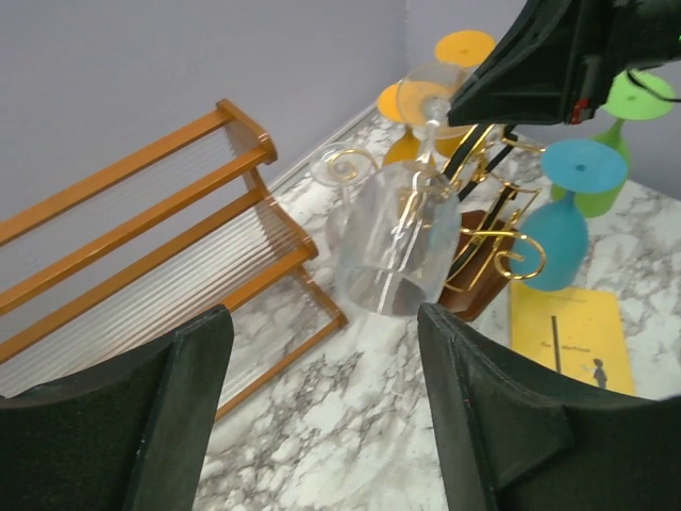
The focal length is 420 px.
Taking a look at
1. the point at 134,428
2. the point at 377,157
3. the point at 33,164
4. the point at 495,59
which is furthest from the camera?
the point at 377,157

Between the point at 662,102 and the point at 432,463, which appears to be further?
the point at 432,463

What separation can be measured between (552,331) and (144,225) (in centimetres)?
53.2

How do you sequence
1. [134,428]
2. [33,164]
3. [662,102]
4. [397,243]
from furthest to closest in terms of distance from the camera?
[33,164] → [662,102] → [397,243] → [134,428]

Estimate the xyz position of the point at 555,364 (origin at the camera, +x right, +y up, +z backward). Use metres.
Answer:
(0.283, -0.138, -0.554)

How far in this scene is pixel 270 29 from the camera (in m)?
0.65

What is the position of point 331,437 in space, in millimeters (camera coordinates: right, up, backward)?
(-17, -229, -542)

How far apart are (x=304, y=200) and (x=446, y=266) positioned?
567 mm

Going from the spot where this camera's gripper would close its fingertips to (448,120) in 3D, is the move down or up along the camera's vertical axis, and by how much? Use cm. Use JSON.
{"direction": "up", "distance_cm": 12.7}

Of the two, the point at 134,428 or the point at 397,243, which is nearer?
the point at 134,428

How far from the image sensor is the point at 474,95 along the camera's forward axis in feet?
0.99

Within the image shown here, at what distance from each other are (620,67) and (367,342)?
0.45 metres

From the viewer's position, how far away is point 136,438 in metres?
0.08

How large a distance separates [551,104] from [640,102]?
0.23m

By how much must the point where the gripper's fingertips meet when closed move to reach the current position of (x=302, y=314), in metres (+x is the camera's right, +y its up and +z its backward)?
(-0.057, -0.064, -0.499)

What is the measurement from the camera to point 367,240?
0.23 meters

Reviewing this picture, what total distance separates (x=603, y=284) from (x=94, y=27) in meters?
0.76

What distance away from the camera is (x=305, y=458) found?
53.0 centimetres

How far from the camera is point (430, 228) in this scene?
23.6 centimetres

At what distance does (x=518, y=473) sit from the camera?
0.07 meters

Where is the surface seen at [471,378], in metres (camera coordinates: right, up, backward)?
(0.028, -0.026, -0.093)

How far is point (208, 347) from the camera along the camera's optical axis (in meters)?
0.12

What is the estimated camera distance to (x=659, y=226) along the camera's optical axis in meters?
0.68

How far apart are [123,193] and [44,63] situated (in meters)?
0.18

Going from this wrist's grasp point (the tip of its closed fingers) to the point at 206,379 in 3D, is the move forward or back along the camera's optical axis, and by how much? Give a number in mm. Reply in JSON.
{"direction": "back", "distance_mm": 27}

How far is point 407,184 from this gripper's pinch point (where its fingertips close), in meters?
0.12

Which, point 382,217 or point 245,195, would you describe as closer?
point 382,217
